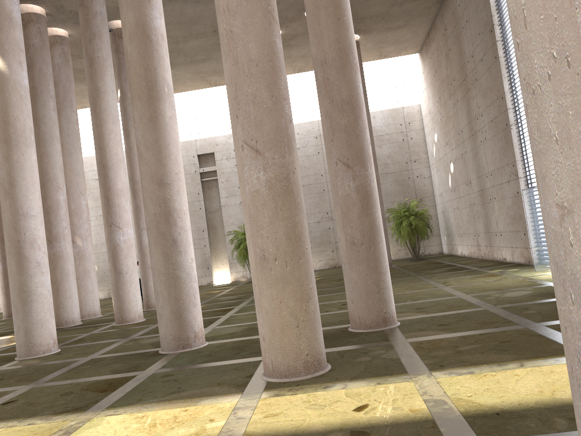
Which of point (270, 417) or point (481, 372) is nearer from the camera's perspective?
point (270, 417)

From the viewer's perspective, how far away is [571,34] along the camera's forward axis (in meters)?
2.04

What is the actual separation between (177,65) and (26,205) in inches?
557

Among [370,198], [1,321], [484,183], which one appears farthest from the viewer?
[1,321]

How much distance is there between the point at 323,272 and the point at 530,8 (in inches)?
940

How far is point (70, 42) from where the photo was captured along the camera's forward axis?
19.4 metres

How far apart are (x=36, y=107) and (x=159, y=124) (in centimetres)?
950

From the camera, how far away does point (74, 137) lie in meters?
18.2

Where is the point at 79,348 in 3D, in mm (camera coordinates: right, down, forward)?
(-4558, 2820, 10850)

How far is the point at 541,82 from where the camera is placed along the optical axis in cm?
219

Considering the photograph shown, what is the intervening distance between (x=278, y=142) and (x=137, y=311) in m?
10.1

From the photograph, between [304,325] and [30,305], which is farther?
[30,305]

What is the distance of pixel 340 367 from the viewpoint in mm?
6249

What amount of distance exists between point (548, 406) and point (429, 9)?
20.1 meters

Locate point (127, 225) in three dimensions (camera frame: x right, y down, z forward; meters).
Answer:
(-4.75, 0.22, 14.64)

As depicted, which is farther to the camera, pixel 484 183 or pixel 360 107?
pixel 484 183

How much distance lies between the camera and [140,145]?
358 inches

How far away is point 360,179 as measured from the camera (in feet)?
27.6

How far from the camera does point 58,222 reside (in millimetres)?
16142

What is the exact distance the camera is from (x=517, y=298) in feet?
31.3

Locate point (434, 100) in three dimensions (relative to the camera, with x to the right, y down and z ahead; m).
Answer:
(6.91, -5.66, 24.17)

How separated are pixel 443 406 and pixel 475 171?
639 inches

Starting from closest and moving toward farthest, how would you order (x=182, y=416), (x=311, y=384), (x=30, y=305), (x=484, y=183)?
(x=182, y=416) → (x=311, y=384) → (x=30, y=305) → (x=484, y=183)
